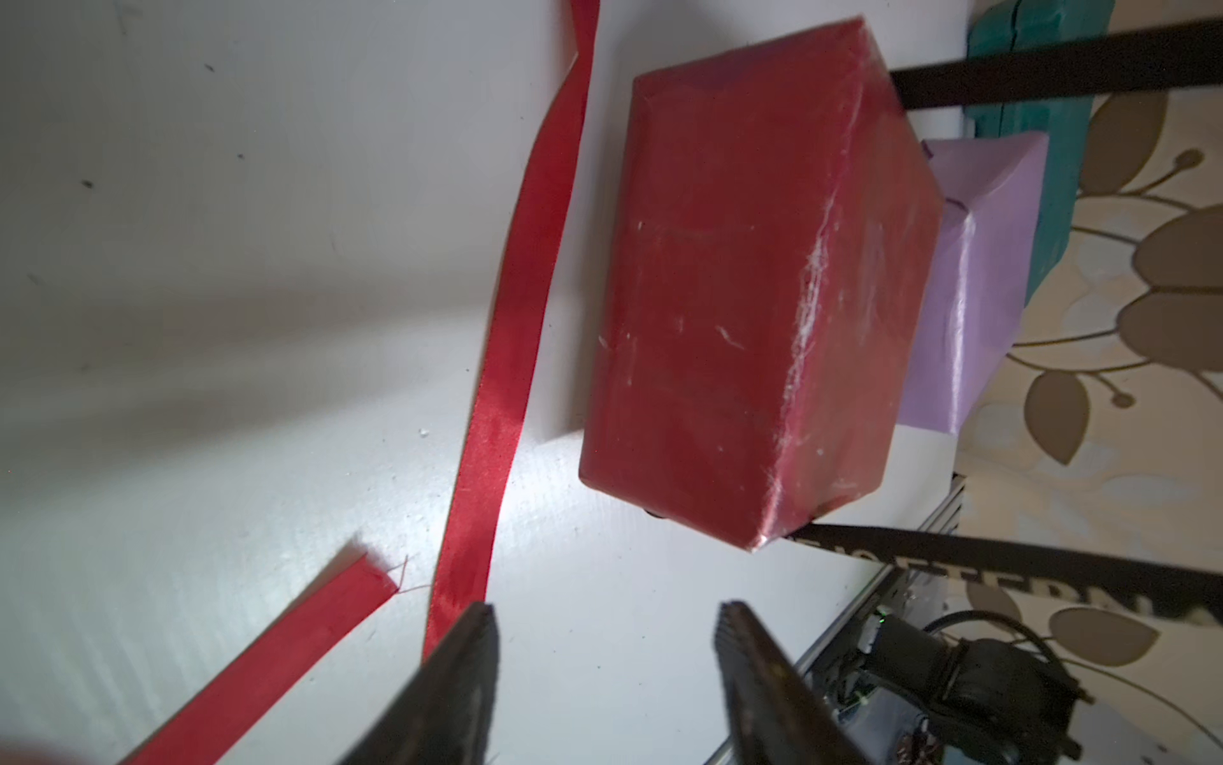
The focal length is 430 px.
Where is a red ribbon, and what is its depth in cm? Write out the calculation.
Location: (537, 227)
Edges: (490, 324), (540, 334)
Size in pixels = sqrt((540 - 490)^2 + (334 - 324)^2) = 51 px
Real size: about 1.9 cm
Distance = focal length * real size / size in pixels = 430 * 1.9 / 51 = 16.0 cm
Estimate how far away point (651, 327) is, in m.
0.146
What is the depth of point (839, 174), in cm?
11.9
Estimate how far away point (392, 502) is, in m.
0.143
